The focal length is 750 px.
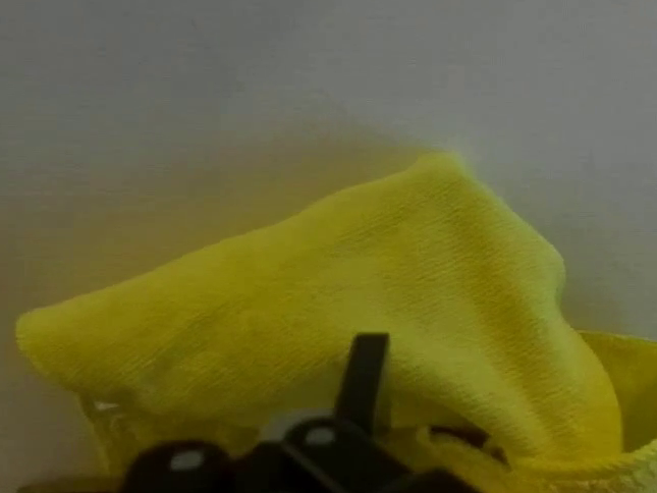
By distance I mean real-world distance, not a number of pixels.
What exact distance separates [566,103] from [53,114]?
195 mm

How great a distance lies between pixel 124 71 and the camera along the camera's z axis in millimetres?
296

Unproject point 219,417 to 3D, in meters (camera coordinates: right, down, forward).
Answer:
(-0.040, 0.064, 0.288)

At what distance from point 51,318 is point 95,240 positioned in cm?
4.5

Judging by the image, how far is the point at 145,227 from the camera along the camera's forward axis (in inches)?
12.48

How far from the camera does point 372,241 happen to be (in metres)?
0.271

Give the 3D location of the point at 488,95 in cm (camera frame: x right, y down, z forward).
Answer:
(6.0, -5.7, 27.4)

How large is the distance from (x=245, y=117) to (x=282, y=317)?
8.0 centimetres

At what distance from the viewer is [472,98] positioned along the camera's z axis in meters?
0.276

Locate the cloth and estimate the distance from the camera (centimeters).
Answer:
[429, 292], 26.8 centimeters

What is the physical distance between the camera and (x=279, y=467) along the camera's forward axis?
11.4 centimetres

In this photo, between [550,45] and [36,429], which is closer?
[550,45]

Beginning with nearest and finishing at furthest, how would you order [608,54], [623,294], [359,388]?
[359,388], [608,54], [623,294]

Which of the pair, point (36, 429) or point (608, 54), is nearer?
point (608, 54)

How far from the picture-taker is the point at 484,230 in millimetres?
267

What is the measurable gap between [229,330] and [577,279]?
5.39 inches

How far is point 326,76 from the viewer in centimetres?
28.3

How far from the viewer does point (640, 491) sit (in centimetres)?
22.3
